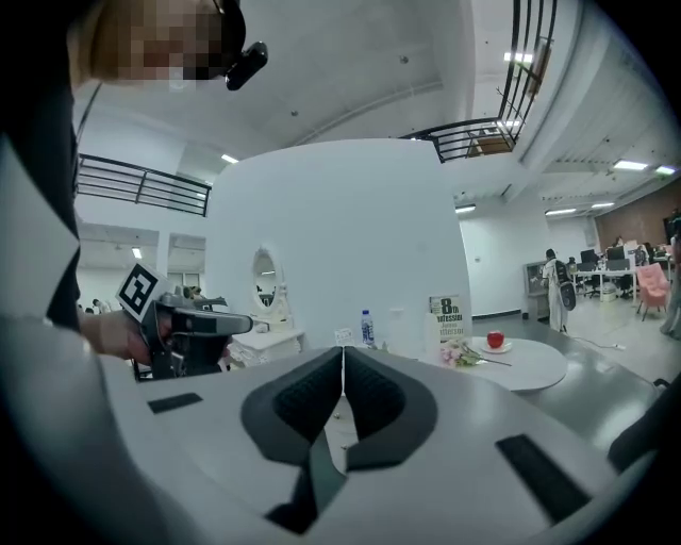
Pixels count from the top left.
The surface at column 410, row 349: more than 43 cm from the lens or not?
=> yes
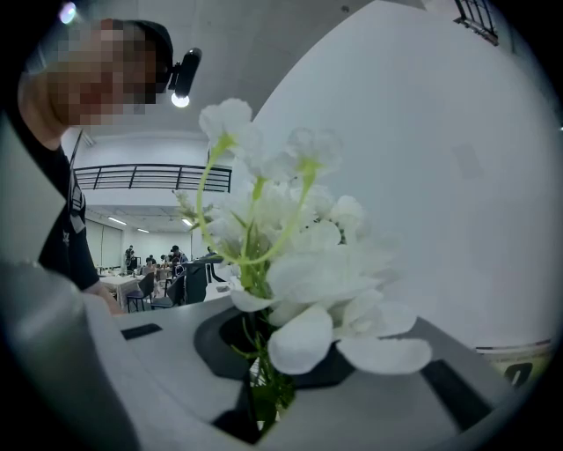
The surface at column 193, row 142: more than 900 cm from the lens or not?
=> no
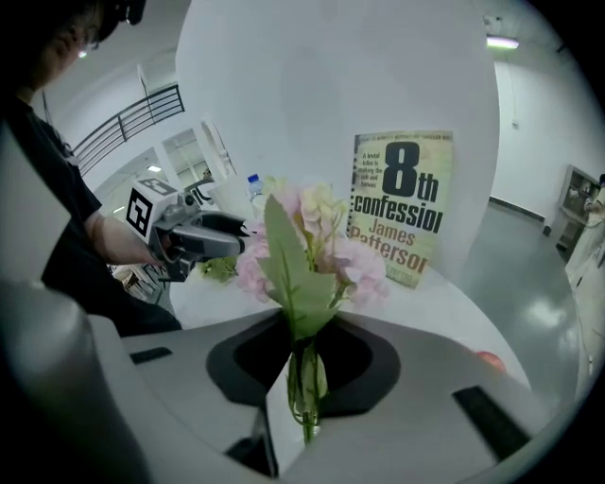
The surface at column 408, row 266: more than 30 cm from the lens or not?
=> no
